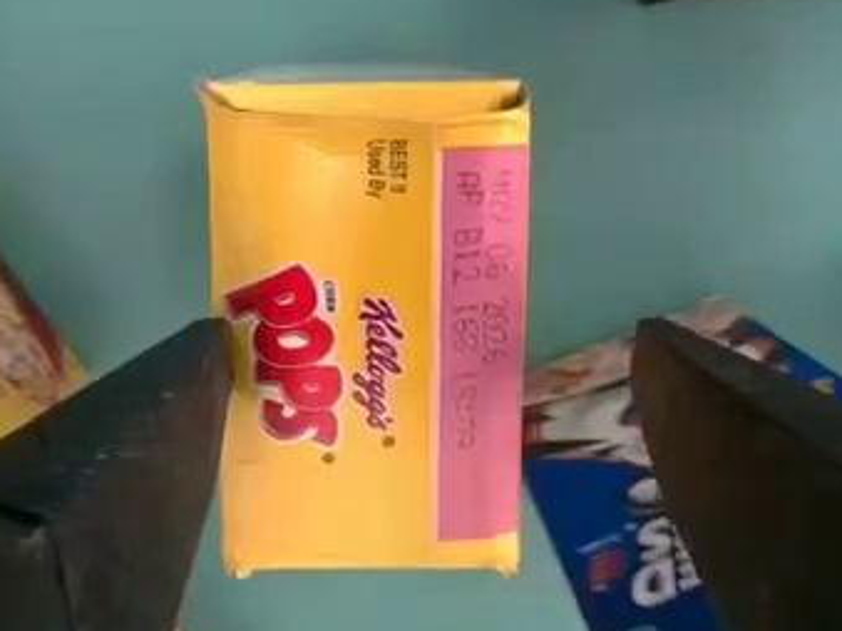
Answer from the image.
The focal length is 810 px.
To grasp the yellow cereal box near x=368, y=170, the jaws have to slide left.
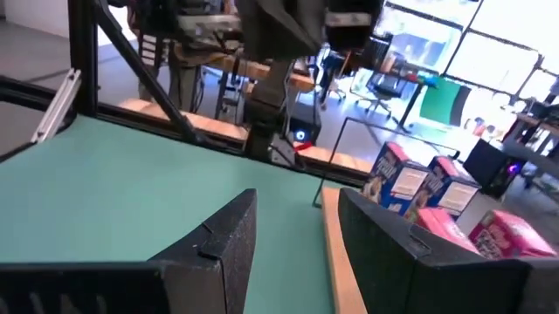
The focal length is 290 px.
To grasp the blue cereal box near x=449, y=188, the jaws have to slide right.
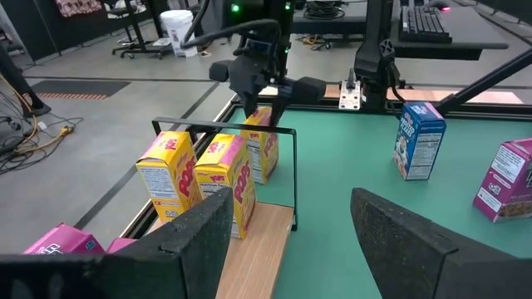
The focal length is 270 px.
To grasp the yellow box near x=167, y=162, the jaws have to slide left.
